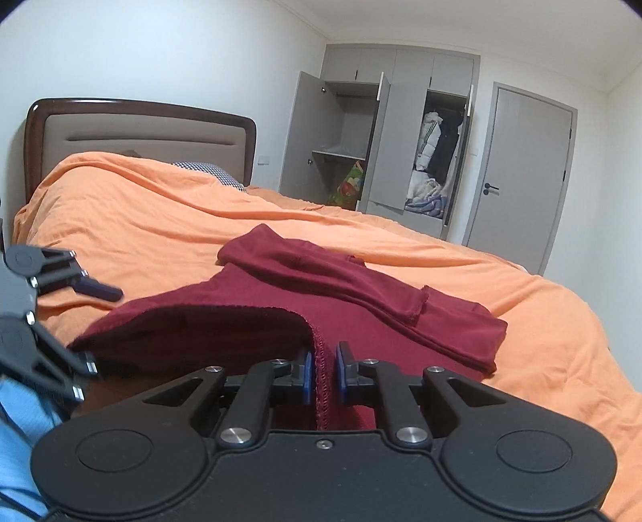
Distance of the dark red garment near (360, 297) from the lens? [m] 0.42
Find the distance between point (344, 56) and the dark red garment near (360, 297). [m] 3.51
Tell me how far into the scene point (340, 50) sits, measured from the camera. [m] 2.85
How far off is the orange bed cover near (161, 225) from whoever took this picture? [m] 0.60
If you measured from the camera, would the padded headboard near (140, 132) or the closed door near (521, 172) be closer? padded headboard
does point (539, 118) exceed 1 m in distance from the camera Yep.
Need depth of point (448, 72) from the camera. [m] 2.40
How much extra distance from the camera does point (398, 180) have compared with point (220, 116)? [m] 0.98
